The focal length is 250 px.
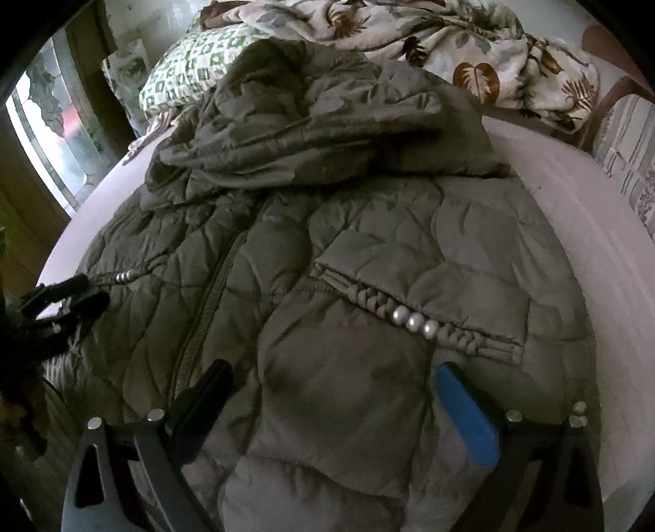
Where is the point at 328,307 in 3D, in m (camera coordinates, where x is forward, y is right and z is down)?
(0.136, -0.002, 0.011)

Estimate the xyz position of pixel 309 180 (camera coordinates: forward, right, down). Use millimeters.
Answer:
(181, -17, -82)

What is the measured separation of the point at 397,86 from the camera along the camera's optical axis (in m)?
0.18

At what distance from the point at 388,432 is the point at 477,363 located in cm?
5.8

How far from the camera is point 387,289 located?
0.14 meters

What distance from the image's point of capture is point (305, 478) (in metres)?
0.09

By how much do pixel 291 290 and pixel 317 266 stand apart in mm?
23

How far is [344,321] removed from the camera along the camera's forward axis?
130mm

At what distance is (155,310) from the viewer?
0.476 ft

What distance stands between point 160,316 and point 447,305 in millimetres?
181

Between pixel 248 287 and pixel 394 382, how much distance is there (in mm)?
100

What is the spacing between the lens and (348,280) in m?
0.15

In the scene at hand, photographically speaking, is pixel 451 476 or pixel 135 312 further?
pixel 135 312

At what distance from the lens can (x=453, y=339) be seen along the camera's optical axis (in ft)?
0.40

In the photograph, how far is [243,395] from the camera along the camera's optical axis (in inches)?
4.61

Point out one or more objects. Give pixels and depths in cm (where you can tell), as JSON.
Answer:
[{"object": "hood", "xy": [319, 123], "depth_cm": 16.6}, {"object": "quilted olive jacket", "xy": [352, 254], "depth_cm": 15.4}, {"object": "leaf-print blanket", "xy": [471, 53]}, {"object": "matching beaded pocket", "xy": [414, 321], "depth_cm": 12.8}]

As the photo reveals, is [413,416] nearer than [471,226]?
Yes
